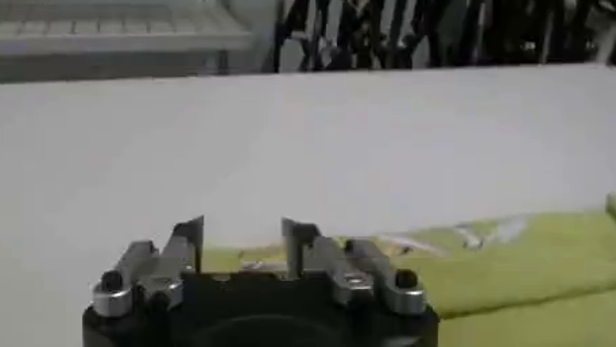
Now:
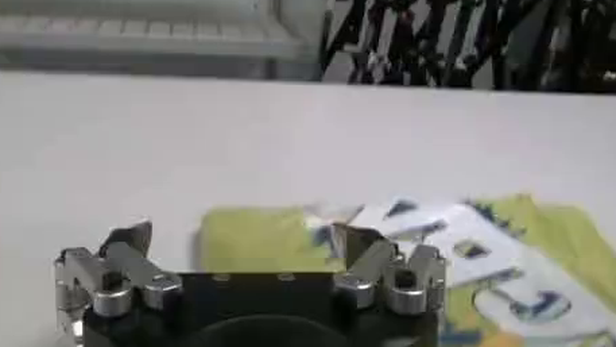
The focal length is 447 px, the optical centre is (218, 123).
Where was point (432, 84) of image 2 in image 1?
[377, 64]
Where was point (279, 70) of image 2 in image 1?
[230, 62]
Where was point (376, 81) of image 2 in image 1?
[326, 66]
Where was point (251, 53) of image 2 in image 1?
[205, 46]
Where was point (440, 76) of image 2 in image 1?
[384, 56]
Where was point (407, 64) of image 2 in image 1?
[355, 46]
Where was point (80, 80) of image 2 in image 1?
[46, 87]
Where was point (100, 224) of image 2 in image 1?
[105, 235]
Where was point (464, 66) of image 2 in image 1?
[404, 45]
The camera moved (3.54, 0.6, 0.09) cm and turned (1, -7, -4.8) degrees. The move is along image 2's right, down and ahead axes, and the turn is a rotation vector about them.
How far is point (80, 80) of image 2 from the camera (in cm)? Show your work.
In image 1: (46, 87)
Lens distortion: small
Corrected for the turn = (46, 87) rotated by (-1, 7, 4.8) degrees = (109, 85)
Shift in x = 109 - 80 = 29 px
Pixels from centre = 109 - 218 = -109 px
Depth = (focal length * move right - pixels from centre * move ahead) / shift = (447 * 3.54 - (-109) * 0.09) / 29 = (1582.38 - (-9.81)) / 29 = 1592.19 / 29 = 54.9 cm
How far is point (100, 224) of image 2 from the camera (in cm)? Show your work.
In image 1: (105, 235)
Lens distortion: small
Corrected for the turn = (105, 235) rotated by (-1, 7, 4.8) degrees = (152, 233)
Shift in x = 152 - 100 = 52 px
Pixels from centre = 152 - 218 = -66 px
Depth = (focal length * move right - pixels from centre * move ahead) / shift = (447 * 3.54 - (-66) * 0.09) / 52 = (1582.38 - (-5.94)) / 52 = 1588.32 / 52 = 30.5 cm
